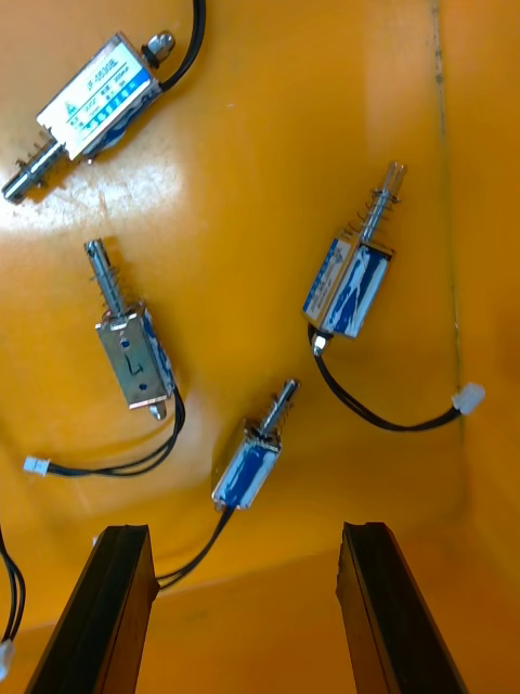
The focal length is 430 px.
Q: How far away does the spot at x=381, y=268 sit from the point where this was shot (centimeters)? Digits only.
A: 12.9
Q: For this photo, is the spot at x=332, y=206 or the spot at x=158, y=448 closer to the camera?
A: spot at x=332, y=206
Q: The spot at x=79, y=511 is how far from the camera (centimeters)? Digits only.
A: 16.7
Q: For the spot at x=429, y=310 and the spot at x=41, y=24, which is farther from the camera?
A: spot at x=429, y=310
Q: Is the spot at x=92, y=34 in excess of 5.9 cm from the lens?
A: Yes.
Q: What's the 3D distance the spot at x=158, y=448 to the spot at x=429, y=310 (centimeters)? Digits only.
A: 10.9
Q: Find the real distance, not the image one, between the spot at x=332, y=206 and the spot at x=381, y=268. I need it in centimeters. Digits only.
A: 2.5
